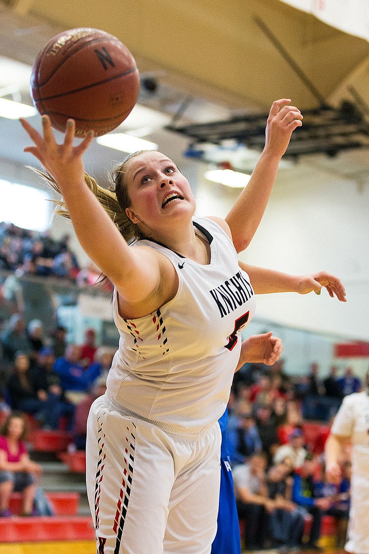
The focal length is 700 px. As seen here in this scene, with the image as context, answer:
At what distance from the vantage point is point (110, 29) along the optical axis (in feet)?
34.6

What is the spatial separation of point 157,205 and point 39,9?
836cm

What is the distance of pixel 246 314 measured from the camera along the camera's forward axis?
8.70ft

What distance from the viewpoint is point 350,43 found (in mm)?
12789

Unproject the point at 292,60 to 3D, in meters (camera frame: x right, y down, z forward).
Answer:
(1.93, -3.86, 12.53)

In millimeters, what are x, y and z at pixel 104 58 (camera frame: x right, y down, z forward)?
(-278, -757, 2430)

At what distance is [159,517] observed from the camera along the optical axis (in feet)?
7.88

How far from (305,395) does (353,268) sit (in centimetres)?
408

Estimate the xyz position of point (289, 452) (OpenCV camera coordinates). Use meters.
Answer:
(1.55, 2.60, 10.41)

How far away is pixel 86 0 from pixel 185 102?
12.5ft

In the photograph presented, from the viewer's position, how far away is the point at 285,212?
18312 millimetres

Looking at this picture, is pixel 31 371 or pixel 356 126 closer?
pixel 31 371

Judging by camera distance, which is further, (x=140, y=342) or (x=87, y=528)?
(x=87, y=528)

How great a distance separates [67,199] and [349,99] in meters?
12.5

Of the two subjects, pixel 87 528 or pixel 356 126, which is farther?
pixel 356 126

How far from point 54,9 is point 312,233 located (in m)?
9.68

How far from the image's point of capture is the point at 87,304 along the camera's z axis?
11.9 meters

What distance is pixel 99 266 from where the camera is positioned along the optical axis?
2.12m

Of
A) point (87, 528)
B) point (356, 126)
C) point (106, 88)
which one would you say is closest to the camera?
point (106, 88)

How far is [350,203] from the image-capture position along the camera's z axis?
17.3 metres

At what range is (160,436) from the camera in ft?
8.20

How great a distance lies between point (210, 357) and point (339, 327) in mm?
15324

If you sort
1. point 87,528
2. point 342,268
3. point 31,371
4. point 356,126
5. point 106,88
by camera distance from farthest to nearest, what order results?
point 342,268, point 356,126, point 31,371, point 87,528, point 106,88
